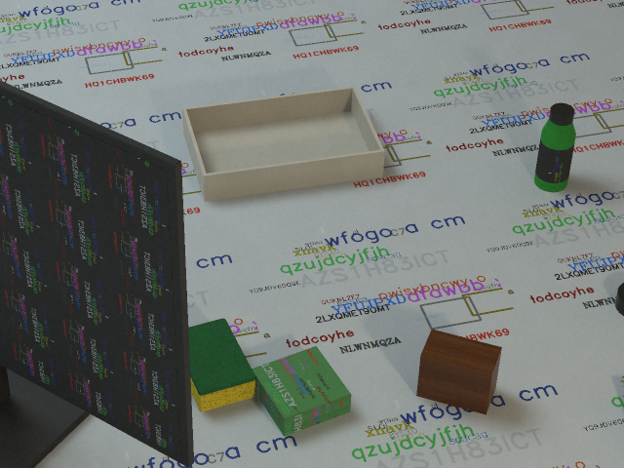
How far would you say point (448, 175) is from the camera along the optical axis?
193.5 centimetres

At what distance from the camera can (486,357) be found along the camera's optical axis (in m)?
1.597

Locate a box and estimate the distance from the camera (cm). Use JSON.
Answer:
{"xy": [301, 391], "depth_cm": 160.4}

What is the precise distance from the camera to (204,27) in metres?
2.179

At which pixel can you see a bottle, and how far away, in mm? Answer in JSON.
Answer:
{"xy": [556, 149], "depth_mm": 1868}

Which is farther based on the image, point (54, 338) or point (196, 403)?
point (196, 403)

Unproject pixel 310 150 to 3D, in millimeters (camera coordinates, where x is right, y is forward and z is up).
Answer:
(-2, 1962, 109)

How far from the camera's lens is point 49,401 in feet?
5.282

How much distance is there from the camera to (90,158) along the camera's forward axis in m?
1.240

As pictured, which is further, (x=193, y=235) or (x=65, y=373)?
(x=193, y=235)

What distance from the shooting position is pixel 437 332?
1.623m

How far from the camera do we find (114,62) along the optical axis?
2.107 meters

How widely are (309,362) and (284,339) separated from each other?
0.074 meters

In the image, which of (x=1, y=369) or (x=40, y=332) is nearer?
(x=40, y=332)

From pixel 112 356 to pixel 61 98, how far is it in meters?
0.731

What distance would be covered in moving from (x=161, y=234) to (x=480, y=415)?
52.5 cm

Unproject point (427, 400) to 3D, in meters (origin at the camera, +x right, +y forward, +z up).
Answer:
(0.126, 1.638, -0.181)

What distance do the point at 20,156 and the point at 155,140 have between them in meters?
0.683

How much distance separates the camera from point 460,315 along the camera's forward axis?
5.706ft
